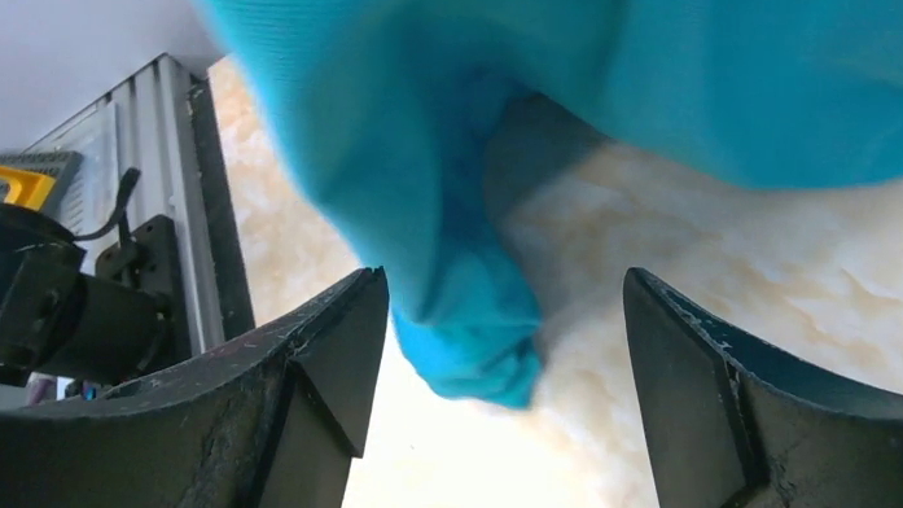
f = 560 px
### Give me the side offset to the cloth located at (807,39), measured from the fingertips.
Right 3.8in

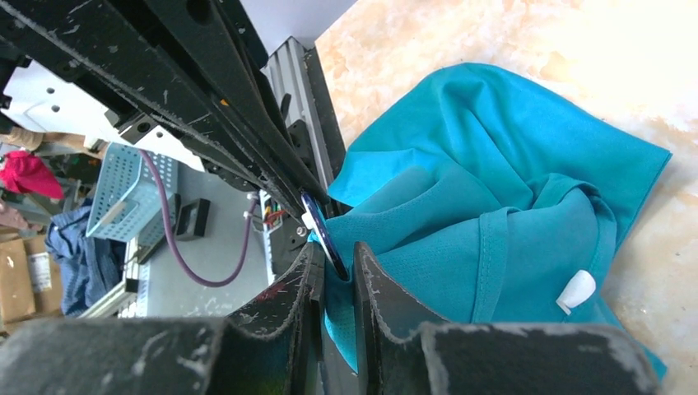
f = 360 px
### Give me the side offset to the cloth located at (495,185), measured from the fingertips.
Right 5.3in

